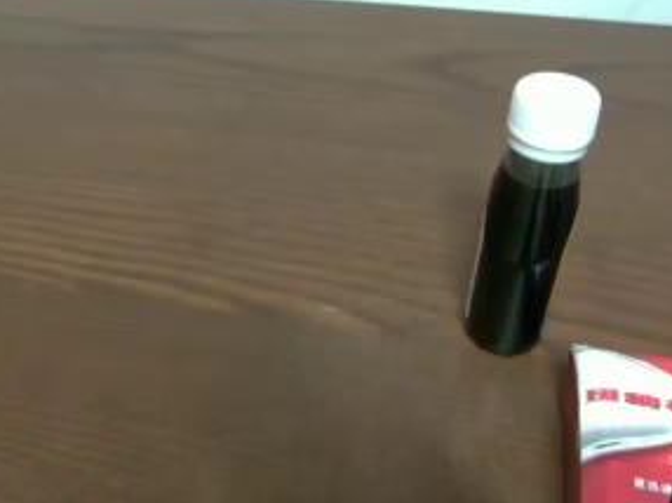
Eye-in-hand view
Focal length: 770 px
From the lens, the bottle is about 253 mm away.
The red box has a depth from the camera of 257 mm.
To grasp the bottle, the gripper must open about 31 mm.
